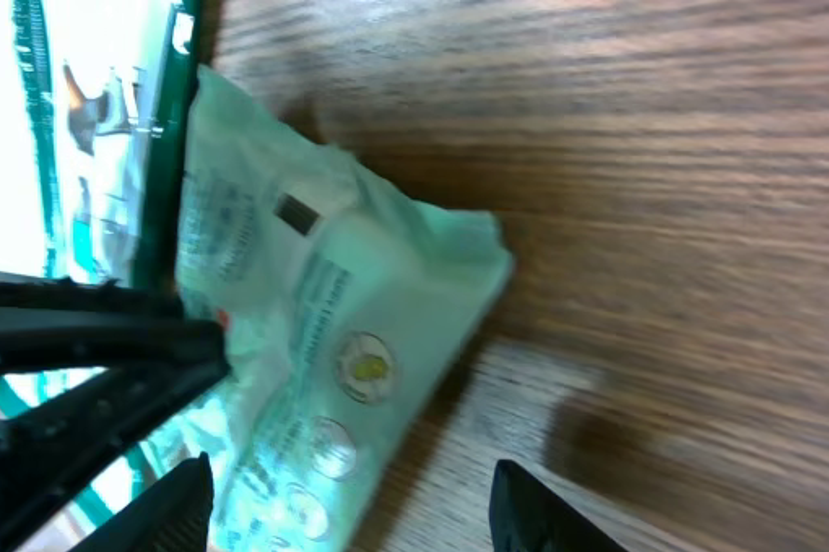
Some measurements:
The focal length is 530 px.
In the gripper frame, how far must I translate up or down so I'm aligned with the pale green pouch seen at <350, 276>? Up: 34 millimeters.
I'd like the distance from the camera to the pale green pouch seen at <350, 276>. 95 millimeters.
